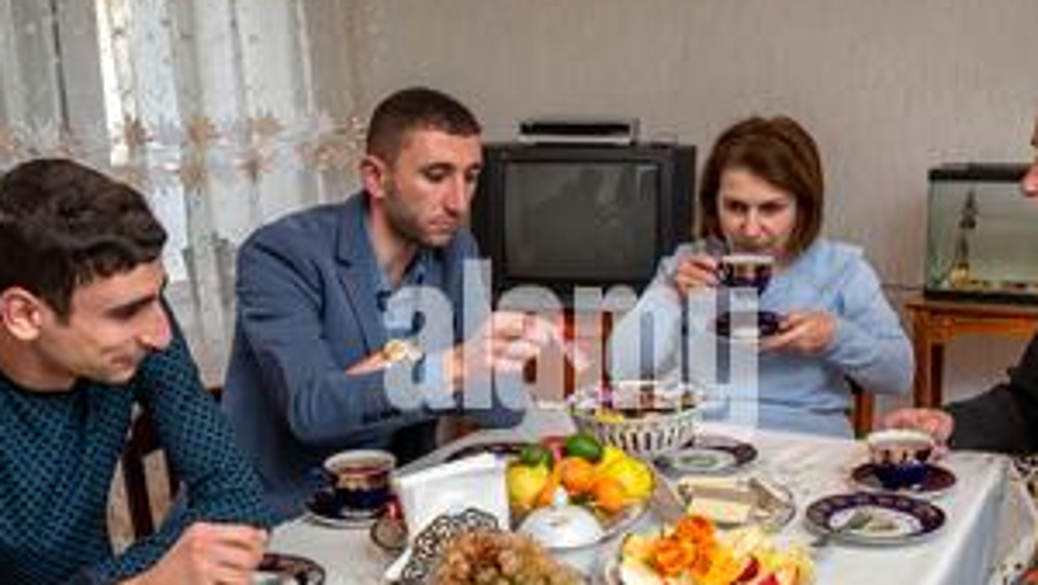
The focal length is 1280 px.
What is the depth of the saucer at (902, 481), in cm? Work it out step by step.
Endpoints: (849, 479), (955, 480)
Physical size ~ 14.5 cm
Size in the image = sqrt((955 - 849)**2 + (480 - 479)**2) = 106 px
Distance from the camera = focal length * physical size / size in the image = 1280 * 14.5 / 106 = 175.1 cm
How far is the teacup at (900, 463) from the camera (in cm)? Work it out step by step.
Endpoints: (867, 453), (935, 453)
Physical size ~ 9.2 cm
Size in the image = 935 - 867 = 68 px
Distance from the camera = focal length * physical size / size in the image = 1280 * 9.2 / 68 = 173.2 cm
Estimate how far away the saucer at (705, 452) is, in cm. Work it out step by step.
Endpoints: (653, 460), (757, 457)
Physical size ~ 15.3 cm
Size in the image = sqrt((757 - 653)**2 + (460 - 457)**2) = 104 px
Distance from the camera = focal length * physical size / size in the image = 1280 * 15.3 / 104 = 188.3 cm
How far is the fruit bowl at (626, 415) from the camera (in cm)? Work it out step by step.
Endpoints: (572, 418), (699, 418)
Physical size ~ 17.7 cm
Size in the image = 699 - 572 = 127 px
Distance from the camera = focal length * physical size / size in the image = 1280 * 17.7 / 127 = 178.4 cm
